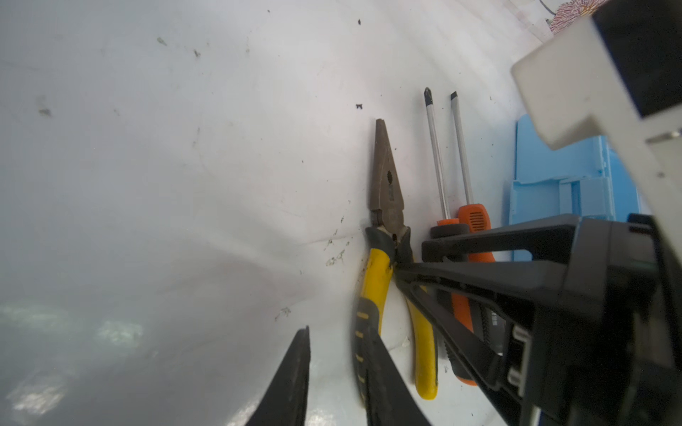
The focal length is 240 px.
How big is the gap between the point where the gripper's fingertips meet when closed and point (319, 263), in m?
0.043

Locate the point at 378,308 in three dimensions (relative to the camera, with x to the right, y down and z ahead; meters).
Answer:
(0.022, 0.052, 0.130)

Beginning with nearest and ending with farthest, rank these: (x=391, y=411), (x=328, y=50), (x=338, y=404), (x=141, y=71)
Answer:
(x=391, y=411) → (x=141, y=71) → (x=338, y=404) → (x=328, y=50)

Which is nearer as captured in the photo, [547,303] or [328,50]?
[547,303]

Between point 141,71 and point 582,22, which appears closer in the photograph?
point 582,22

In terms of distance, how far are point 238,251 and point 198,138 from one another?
51 mm

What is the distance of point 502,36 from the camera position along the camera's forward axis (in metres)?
0.308

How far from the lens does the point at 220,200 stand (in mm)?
109

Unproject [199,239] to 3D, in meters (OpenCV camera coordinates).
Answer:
(-0.059, 0.013, 0.103)

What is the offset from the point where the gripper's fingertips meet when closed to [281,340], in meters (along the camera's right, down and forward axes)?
(-0.026, 0.009, 0.021)

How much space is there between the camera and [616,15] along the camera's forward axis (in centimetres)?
6.0

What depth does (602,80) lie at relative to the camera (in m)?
0.064

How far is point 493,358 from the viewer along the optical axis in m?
0.112

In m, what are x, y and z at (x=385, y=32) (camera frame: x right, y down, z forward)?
(0.037, -0.126, 0.185)

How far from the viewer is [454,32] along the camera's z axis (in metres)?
0.242

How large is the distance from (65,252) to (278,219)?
0.075 m

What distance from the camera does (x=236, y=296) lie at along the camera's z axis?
4.22 inches

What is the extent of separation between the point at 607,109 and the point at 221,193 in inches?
5.34

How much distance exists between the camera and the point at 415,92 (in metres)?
0.195

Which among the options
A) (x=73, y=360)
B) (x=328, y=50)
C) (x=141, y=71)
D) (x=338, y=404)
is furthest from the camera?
(x=328, y=50)

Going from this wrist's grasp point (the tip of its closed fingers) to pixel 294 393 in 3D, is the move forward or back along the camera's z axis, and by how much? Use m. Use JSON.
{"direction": "back", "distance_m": 0.030}

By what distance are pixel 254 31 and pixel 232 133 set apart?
5.7 centimetres

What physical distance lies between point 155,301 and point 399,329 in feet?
0.434

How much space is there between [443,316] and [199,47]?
0.578 ft

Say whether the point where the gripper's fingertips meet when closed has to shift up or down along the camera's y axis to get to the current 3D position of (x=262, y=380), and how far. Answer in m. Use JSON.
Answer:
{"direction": "down", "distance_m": 0.023}

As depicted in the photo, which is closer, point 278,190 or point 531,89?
point 531,89

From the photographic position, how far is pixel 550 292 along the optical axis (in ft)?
0.254
